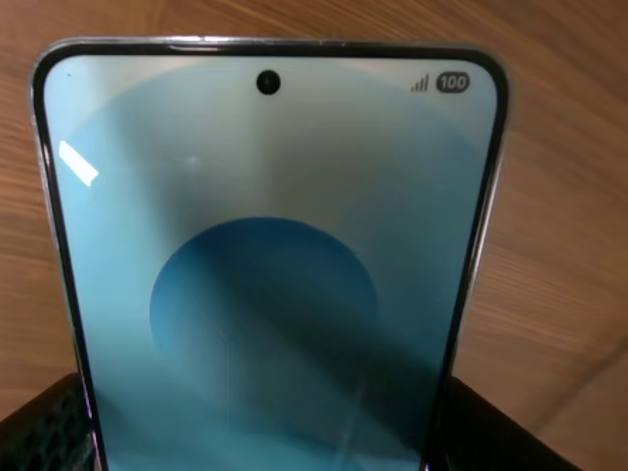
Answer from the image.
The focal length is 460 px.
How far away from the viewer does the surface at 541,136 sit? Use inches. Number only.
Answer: 10.3
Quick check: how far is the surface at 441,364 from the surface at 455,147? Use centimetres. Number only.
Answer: 4.0
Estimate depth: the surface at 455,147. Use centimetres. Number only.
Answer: 7.1
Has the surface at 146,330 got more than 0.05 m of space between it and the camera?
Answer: Yes.
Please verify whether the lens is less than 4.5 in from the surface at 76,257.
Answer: Yes.
